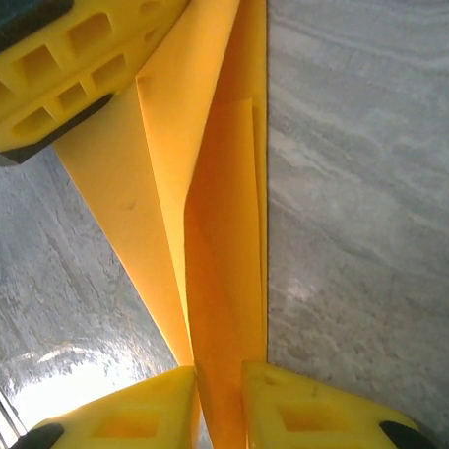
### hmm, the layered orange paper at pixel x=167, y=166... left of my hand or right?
Easy: left.

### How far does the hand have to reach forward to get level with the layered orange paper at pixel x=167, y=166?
Roughly 35 millimetres ahead of the tips.

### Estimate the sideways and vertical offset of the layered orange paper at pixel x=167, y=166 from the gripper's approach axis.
It's 15 millimetres to the left and 44 millimetres up in the gripper's frame.

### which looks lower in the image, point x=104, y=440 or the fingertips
Point x=104, y=440 is lower in the image.

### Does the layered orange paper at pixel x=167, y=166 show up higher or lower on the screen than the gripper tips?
In the photo, the layered orange paper at pixel x=167, y=166 appears higher than the gripper tips.

